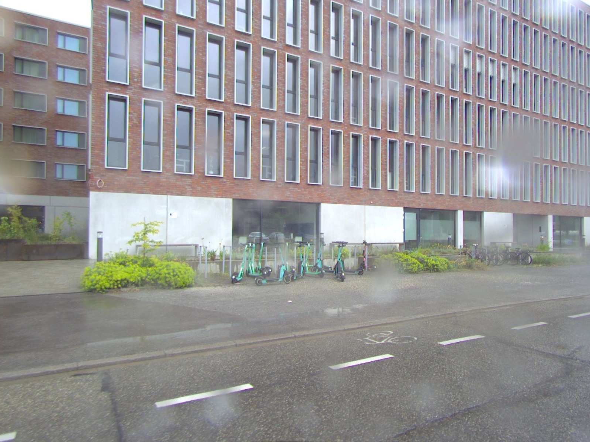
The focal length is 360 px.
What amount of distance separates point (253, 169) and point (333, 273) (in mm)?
7466

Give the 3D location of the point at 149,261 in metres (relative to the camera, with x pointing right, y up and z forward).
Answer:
(-4.47, -1.20, 11.07)

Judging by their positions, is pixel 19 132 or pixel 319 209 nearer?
pixel 319 209

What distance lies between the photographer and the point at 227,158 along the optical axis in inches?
668

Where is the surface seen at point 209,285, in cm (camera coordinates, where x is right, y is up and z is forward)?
(-231, -166, 974)

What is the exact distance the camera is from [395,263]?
14.7 meters

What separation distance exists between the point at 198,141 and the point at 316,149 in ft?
21.0

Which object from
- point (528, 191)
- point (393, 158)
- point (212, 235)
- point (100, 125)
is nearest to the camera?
point (100, 125)

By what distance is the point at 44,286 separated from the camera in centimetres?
848

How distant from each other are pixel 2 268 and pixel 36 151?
29.0 m

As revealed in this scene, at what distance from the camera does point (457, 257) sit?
16654mm

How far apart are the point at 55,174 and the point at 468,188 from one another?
3569 centimetres

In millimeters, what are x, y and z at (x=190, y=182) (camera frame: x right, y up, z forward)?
(-4663, 1625, 16107)

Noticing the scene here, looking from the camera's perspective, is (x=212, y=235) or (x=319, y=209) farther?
(x=319, y=209)

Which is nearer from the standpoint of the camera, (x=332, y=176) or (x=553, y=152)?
(x=332, y=176)

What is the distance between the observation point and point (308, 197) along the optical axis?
18980 millimetres

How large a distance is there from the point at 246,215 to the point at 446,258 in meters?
12.3

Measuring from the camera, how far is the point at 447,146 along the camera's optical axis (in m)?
24.2

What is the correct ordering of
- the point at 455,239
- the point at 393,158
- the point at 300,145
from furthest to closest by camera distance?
the point at 455,239
the point at 393,158
the point at 300,145

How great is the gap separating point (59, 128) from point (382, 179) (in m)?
30.9

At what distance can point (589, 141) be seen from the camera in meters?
33.2

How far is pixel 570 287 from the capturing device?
467 inches

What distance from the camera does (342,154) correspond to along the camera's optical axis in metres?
20.1
